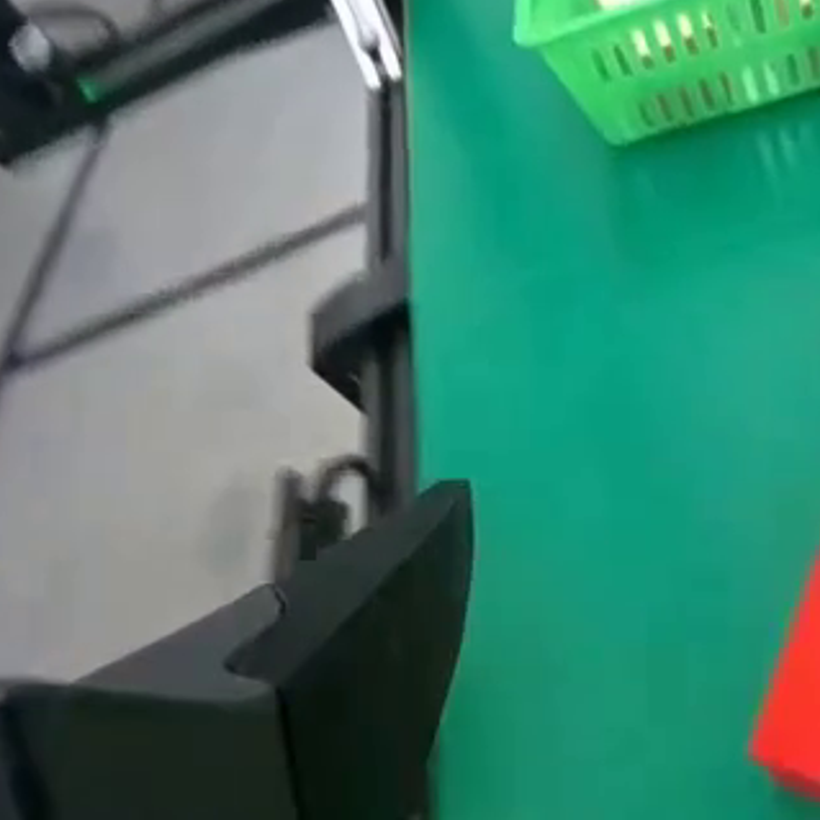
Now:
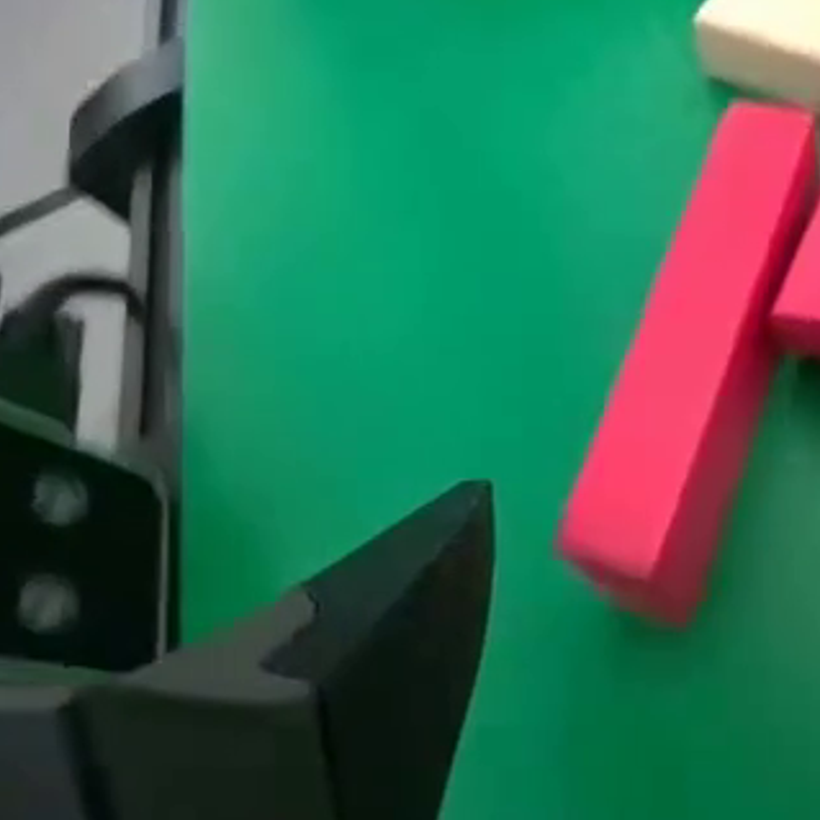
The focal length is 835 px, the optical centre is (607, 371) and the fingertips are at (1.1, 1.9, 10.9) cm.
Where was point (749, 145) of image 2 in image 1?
out of view
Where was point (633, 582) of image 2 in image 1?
[810, 781]
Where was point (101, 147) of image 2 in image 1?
[336, 347]
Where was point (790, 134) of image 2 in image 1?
out of view
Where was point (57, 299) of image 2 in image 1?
[327, 483]
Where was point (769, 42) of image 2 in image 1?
out of view
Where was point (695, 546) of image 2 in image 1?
out of view
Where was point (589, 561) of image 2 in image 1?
[775, 766]
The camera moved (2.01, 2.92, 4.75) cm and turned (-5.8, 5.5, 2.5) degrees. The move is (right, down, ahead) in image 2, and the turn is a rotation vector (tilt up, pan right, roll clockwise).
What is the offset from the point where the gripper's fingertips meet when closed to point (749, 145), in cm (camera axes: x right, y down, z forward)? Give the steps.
Match in image 1: out of view, so can't triangulate
Depth by eye ≈ 12.8 cm
Right of the camera = (x − centre x) × depth / focal length = (749 − 607) × 12.8 / 835 = 2.2 cm
Down from the camera = (y − centre y) × depth / focal length = (145 − 371) × 12.8 / 835 = -3.5 cm
Offset = (right, down, depth) − fingertips = (2.2, -3.5, 12.8) − (1.1, 1.9, 10.9) = (1.1, -5.4, 1.9) cm
Between the fingers? no
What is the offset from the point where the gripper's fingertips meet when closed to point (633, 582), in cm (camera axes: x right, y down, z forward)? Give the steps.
Match in image 1: (810, 781)
Lens distortion: small
With the camera's turn undone = (810, 781) rotated by (5.8, -5.5, -2.5) degrees = (735, 667)
Parallax in x = 735 − 633 = 102 px
Pixels from centre = 735 − 607 = 128 px
Depth = (focal length × move right − pixels from centre × move ahead) / parallax = (835 × 2.01 − 128 × 4.75) / 102 = (1678.35 − 608) / 102 = 1070.35 / 102 = 10.5 cm
Right of the camera = (x − centre x) × depth / focal length = (633 − 607) × 10.5 / 835 = 0.3 cm
Down from the camera = (y − centre y) × depth / focal length = (582 − 371) × 10.5 / 835 = 2.7 cm
Offset = (right, down, depth) − fingertips = (0.3, 2.7, 10.5) − (1.1, 1.9, 10.9) = (-0.8, 0.8, -0.4) cm
Between the fingers? yes
